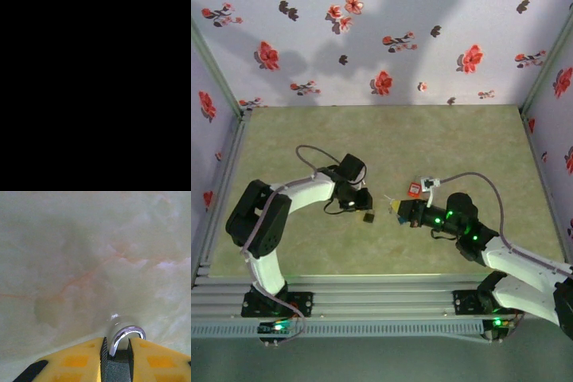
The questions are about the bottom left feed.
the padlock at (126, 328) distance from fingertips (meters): 0.014
